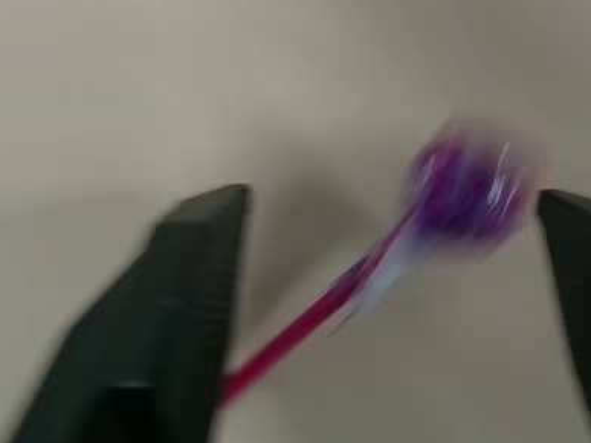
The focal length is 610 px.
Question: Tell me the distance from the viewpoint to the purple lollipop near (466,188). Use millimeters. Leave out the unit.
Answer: 104

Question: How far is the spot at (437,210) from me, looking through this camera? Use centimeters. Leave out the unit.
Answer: 10.5

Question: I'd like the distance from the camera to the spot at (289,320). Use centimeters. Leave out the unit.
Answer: 10.9

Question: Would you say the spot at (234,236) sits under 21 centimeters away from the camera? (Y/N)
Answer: Y

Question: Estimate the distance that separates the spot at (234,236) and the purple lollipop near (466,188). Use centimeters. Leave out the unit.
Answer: 4.2

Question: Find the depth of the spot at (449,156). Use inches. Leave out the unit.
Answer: 4.1

